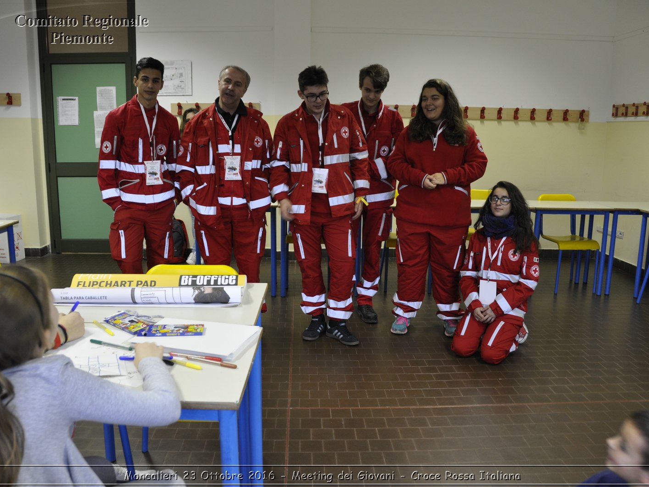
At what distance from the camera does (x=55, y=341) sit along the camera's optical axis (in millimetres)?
1507

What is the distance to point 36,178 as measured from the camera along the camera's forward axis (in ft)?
18.8

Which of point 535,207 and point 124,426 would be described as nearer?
point 124,426

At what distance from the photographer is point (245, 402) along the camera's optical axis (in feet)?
5.87

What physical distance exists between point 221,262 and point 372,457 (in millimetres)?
1772

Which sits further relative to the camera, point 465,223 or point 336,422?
point 465,223

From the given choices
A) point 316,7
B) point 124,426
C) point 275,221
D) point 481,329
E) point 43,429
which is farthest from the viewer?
point 316,7

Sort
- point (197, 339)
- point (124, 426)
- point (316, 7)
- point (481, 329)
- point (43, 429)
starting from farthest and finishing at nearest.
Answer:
1. point (316, 7)
2. point (481, 329)
3. point (124, 426)
4. point (197, 339)
5. point (43, 429)

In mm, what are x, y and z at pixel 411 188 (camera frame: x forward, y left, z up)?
(3535, -580, 371)

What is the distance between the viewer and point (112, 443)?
80.1 inches

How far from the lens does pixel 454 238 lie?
3479 mm

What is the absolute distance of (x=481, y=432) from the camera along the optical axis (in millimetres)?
2457

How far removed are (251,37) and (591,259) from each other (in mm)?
4402

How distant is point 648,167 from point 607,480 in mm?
4923

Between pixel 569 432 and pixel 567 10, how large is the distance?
4970 mm

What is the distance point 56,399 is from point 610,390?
2.86 metres

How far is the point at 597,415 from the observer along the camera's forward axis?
2635 millimetres

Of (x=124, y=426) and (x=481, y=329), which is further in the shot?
(x=481, y=329)

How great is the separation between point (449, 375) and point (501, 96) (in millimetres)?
3870

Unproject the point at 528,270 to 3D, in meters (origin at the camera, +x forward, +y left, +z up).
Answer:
(3.24, -1.25, -0.16)

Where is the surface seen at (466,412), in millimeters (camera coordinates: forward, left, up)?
(2649, -710, -846)

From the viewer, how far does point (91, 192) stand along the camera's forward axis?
5894 millimetres

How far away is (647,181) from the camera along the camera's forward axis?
17.2 feet
